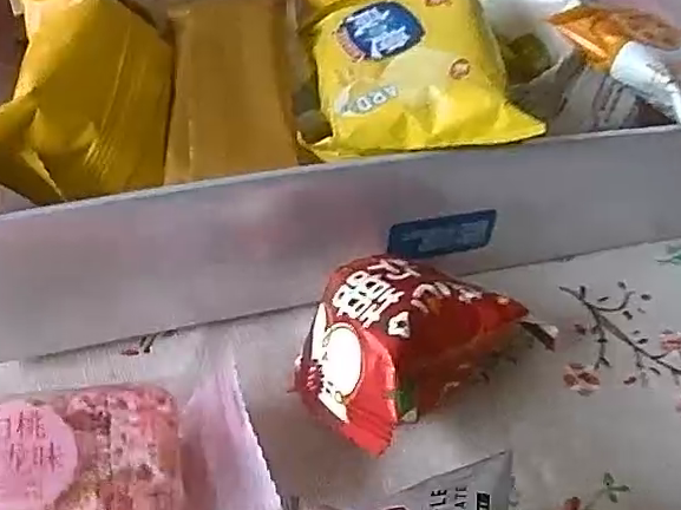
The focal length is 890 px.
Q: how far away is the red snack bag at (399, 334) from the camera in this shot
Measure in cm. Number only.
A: 19
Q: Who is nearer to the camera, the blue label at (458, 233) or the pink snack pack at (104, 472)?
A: pink snack pack
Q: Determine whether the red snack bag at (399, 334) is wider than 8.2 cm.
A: no
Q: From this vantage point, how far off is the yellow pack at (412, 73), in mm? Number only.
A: 226
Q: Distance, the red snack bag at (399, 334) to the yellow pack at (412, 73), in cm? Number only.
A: 8
